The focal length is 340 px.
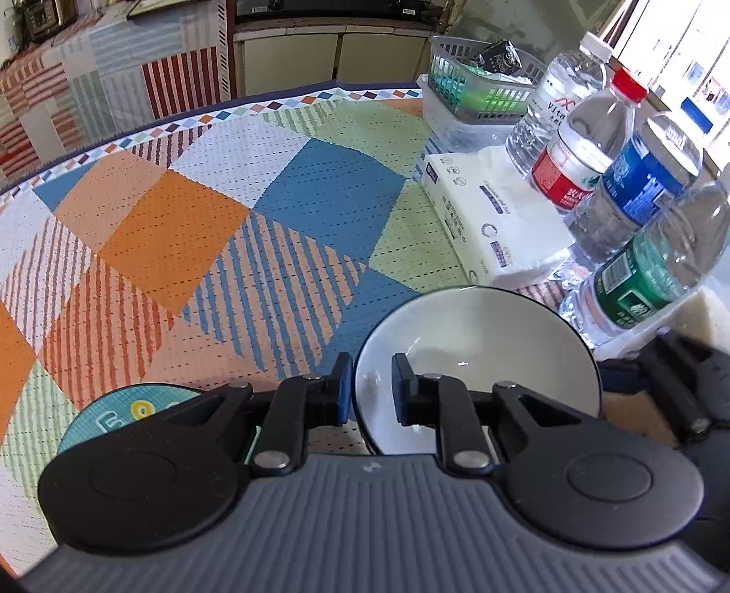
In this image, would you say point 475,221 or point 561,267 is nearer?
point 475,221

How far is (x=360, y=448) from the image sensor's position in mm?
220

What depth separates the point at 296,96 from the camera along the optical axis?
1.298 feet

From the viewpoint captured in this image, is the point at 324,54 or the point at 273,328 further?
the point at 324,54

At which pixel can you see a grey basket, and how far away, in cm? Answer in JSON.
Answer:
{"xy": [475, 86], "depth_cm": 28.9}

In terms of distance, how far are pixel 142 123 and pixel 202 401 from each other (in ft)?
4.031

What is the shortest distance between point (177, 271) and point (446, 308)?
22.3cm

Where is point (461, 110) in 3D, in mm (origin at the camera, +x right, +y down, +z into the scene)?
(98, -184, 323)

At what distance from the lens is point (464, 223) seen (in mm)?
272

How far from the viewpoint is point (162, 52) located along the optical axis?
705 millimetres

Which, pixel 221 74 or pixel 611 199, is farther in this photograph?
pixel 221 74

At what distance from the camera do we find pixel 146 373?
0.708 feet

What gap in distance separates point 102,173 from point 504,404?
44.1 cm

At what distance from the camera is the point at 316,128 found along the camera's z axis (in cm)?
36.6

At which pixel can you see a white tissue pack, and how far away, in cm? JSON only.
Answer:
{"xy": [492, 227], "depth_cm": 26.3}

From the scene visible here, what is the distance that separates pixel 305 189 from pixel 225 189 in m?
0.080

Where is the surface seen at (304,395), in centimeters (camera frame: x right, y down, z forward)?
(-1.8, 3.1, 9.0)

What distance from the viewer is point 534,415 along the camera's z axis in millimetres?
81

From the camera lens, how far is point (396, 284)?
0.285 m
